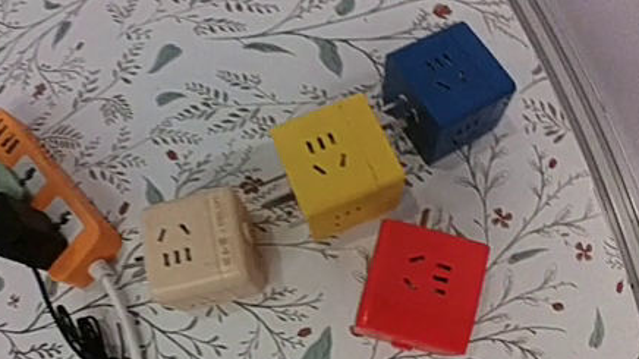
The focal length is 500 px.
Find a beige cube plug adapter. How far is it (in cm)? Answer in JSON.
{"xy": [202, 258], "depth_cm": 26.0}
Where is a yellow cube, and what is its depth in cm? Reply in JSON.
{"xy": [343, 167], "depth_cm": 26.6}
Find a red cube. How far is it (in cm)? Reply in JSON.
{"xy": [421, 292], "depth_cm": 24.5}
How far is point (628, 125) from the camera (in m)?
0.348
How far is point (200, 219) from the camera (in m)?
0.266
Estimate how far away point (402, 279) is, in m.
0.247
